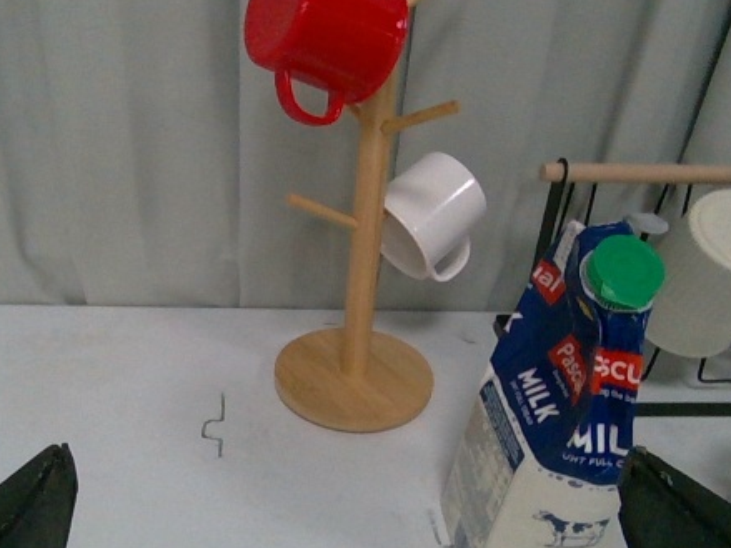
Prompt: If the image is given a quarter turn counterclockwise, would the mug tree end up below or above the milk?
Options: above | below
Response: below

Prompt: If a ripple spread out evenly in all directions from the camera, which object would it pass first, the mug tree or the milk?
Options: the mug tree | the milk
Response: the milk

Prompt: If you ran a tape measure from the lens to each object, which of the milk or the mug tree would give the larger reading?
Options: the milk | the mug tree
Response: the mug tree

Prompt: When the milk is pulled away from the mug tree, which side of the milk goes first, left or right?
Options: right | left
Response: right

